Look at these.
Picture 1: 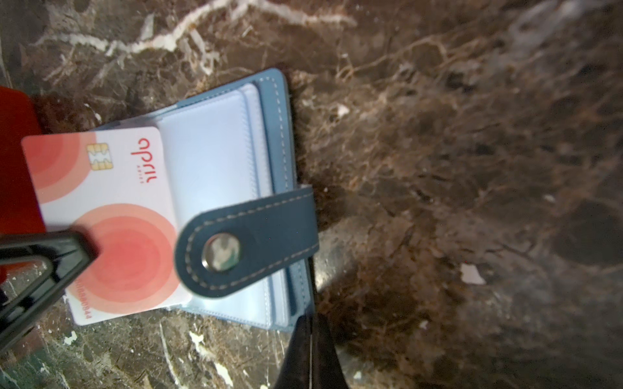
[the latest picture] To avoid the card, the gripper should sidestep right.
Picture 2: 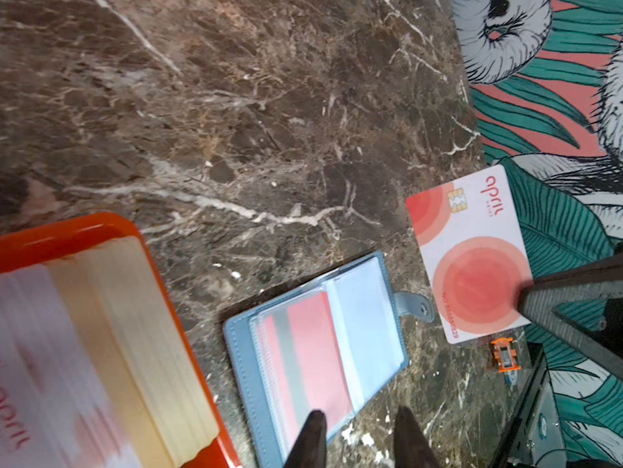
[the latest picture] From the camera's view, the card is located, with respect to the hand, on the right.
